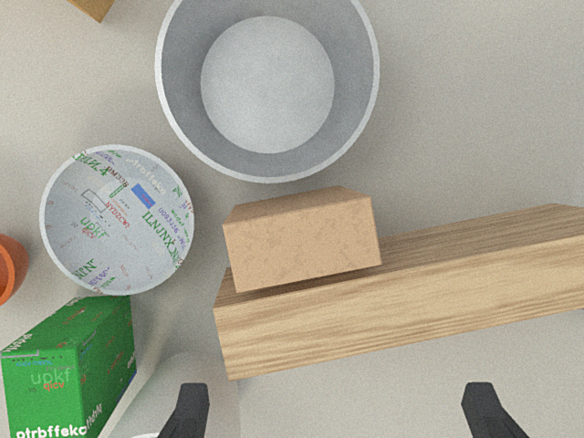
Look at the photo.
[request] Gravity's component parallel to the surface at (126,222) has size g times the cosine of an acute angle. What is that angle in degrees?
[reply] 90 deg.
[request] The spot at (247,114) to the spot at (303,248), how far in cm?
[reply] 12.4 centimetres.
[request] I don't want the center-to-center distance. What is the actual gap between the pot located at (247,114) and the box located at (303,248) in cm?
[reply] 1.2 centimetres.
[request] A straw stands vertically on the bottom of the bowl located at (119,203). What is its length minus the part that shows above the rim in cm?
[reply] 2.6 centimetres.
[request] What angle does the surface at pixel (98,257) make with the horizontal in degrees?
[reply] 44 deg.
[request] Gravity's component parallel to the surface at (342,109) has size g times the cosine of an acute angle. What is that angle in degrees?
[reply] 17 deg.
